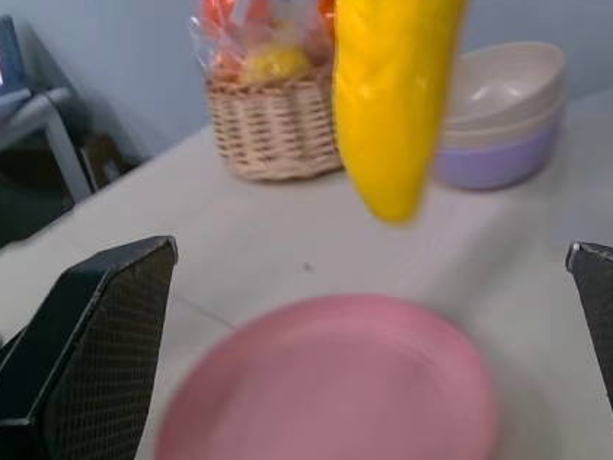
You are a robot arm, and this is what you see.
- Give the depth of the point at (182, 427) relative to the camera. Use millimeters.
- 338mm
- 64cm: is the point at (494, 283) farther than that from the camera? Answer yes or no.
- no
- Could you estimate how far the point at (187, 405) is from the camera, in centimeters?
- 34.8cm
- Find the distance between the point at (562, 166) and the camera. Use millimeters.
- 495mm
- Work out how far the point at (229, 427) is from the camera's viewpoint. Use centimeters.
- 34.9cm
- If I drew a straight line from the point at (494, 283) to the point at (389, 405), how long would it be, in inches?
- 4.9in
